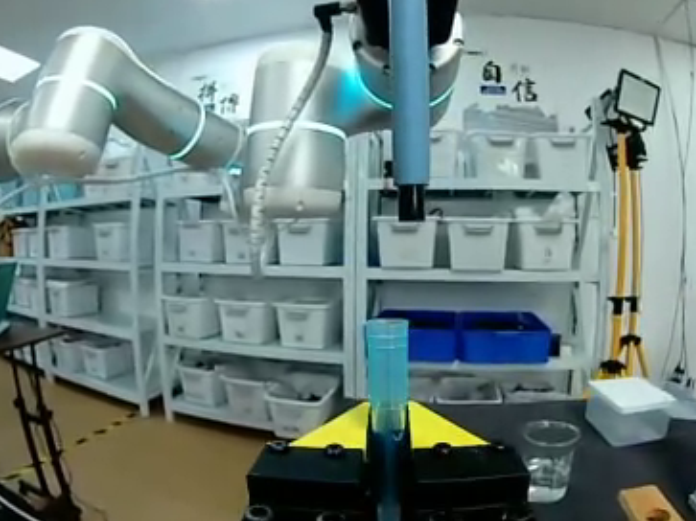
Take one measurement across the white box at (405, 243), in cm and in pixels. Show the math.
Real span ≈ 24.9 cm
Edges: (378, 243), (434, 243)
Apparent span = 434 - 378 = 56 px
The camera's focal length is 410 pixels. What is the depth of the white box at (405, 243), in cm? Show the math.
Distance from the camera = focal length × real span / apparent span = 410 × 24.9 / 56 = 182.3 cm
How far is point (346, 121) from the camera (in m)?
0.380
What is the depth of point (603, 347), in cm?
170.4
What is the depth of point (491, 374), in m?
2.192
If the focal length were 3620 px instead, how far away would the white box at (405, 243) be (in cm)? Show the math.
Distance from the camera = focal length × real span / apparent span = 3620 × 24.9 / 56 = 1609.6 cm
